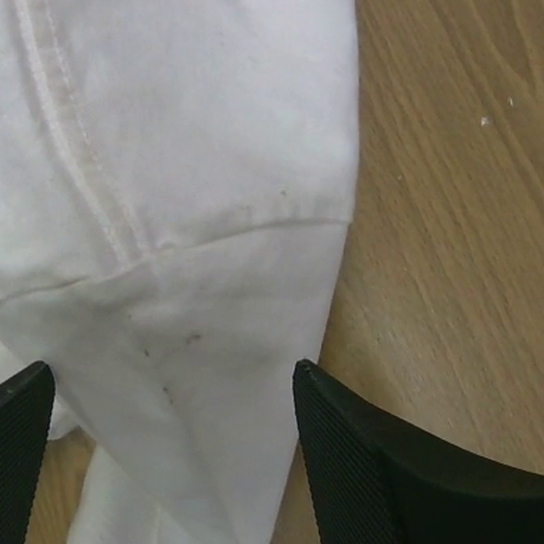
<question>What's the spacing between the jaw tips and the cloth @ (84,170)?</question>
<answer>About 0.058 m</answer>
